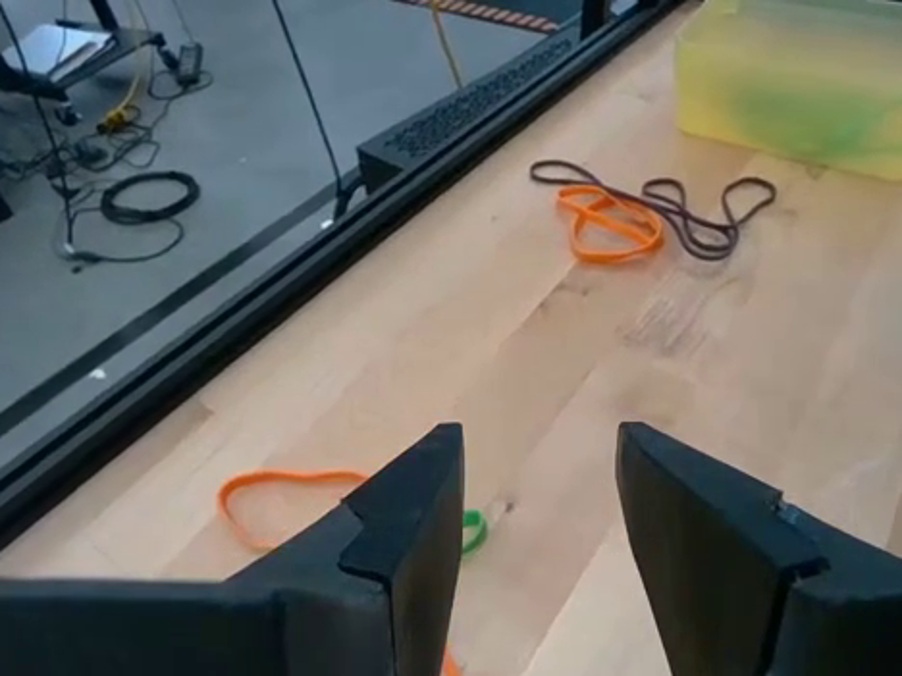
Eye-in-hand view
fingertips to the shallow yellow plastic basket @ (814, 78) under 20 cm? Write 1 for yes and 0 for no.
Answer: 0
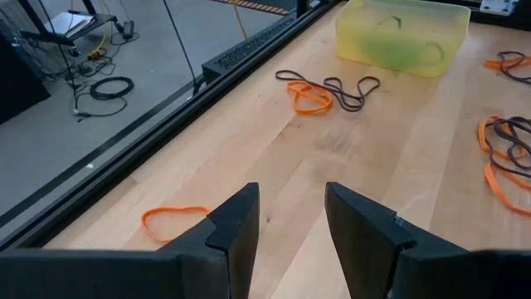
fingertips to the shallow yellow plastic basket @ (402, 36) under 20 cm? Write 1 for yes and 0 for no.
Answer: 0
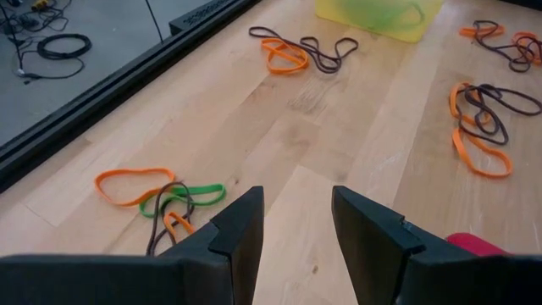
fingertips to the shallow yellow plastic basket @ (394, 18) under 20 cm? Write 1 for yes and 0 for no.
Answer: 0
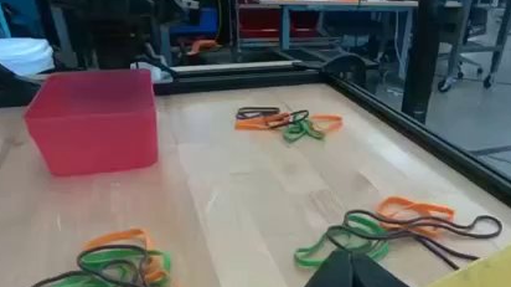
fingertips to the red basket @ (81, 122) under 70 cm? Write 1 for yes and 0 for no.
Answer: 1
